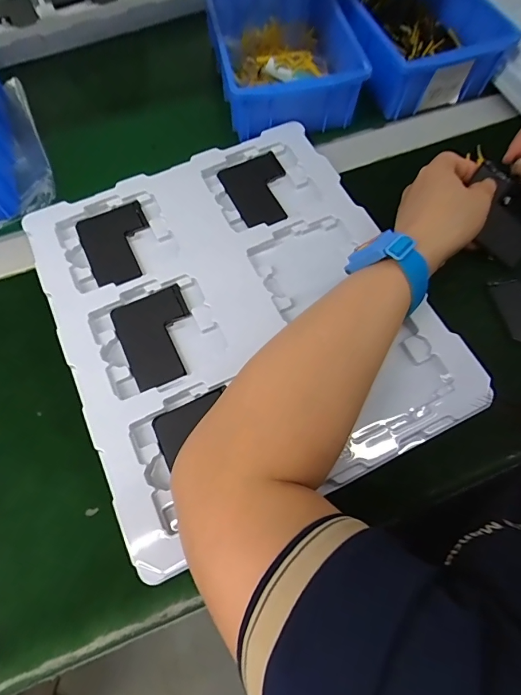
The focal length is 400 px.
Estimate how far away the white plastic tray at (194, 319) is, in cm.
32.8
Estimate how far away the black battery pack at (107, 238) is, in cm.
35.9
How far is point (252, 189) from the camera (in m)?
0.38
